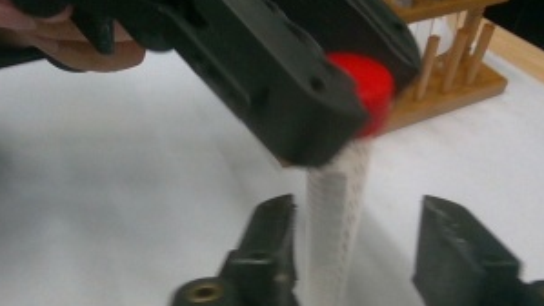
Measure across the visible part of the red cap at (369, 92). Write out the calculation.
True span: about 1.8 cm
Edges: (355, 55), (382, 125)
Span in pixels = sqrt((382 - 355)^2 + (125 - 55)^2) = 75 px
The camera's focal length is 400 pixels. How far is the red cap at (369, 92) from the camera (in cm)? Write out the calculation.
Distance from the camera = focal length * true span / span in pixels = 400 * 1.8 / 75 = 9.6 cm
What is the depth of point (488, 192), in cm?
30.1
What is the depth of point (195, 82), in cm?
37.9
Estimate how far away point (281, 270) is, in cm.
7.4
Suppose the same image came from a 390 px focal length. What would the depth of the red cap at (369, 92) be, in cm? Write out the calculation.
Distance from the camera = focal length * true span / span in pixels = 390 * 1.8 / 75 = 9.4 cm
